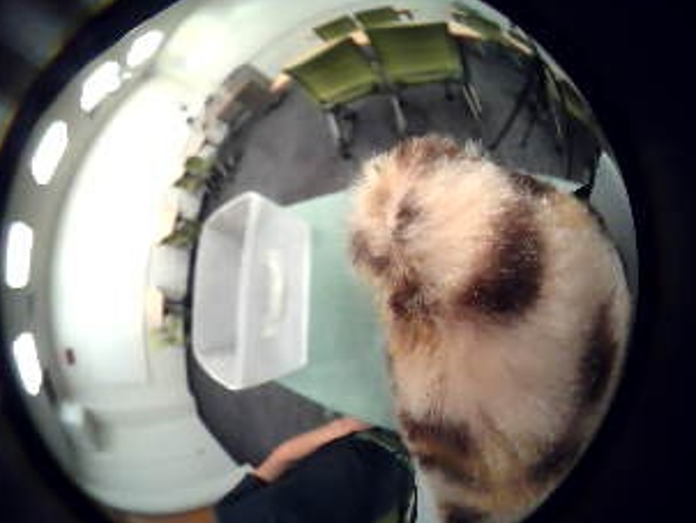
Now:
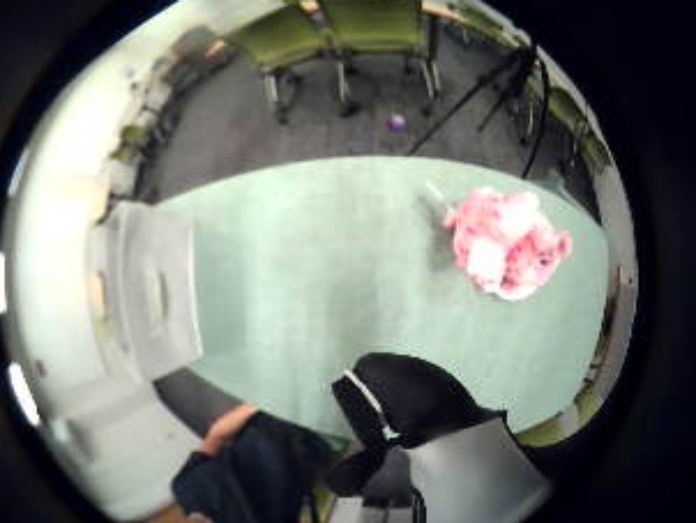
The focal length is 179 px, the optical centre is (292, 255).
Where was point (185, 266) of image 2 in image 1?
[302, 268]
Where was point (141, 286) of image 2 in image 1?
[265, 280]
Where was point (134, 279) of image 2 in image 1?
[260, 271]
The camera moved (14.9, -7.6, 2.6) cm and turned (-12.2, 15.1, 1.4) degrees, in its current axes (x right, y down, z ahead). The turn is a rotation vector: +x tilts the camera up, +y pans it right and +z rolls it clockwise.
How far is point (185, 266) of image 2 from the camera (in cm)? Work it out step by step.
Same point in image 1: (302, 268)
Lens distortion: too large to triangulate
Estimated depth ≈ 34.9 cm
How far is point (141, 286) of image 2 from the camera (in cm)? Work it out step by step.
Same point in image 1: (265, 280)
Lens distortion: too large to triangulate
Estimated depth ≈ 26.0 cm
